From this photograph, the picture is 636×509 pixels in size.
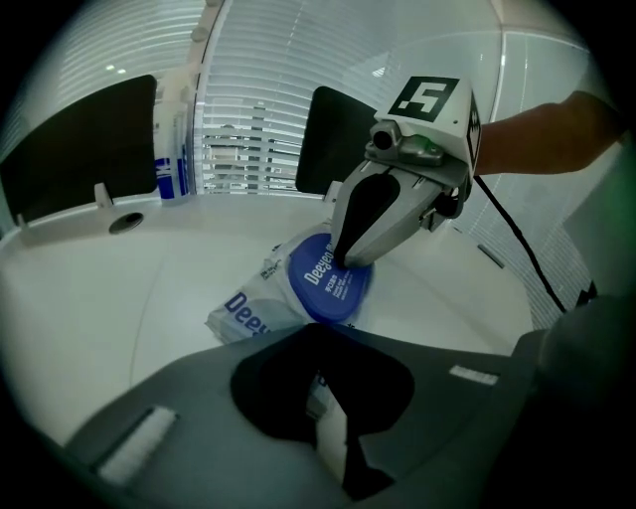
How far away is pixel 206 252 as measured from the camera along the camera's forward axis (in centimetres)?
15.3

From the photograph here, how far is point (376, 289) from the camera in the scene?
0.18 meters

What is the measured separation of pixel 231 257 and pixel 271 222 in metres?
0.10

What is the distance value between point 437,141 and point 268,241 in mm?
215

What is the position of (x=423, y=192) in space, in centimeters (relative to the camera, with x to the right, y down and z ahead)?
(8.4, -4.8, 10.0)

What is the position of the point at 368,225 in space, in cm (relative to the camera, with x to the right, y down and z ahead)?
(4.2, -2.3, 12.0)

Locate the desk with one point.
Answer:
(100, 289)

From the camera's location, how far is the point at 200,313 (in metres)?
0.10

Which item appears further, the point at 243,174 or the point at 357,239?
the point at 243,174

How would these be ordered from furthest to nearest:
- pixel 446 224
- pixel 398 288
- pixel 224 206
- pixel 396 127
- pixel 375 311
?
pixel 446 224, pixel 224 206, pixel 398 288, pixel 375 311, pixel 396 127

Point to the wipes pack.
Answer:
(239,313)

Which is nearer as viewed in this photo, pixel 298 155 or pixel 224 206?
pixel 224 206

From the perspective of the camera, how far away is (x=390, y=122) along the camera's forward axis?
10.3 cm

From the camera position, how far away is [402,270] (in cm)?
22.4

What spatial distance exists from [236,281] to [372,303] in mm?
148

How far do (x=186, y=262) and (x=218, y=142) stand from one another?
0.27m

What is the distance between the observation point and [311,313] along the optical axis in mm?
98

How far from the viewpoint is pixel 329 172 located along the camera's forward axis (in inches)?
12.81

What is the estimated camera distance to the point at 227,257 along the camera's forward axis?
156mm
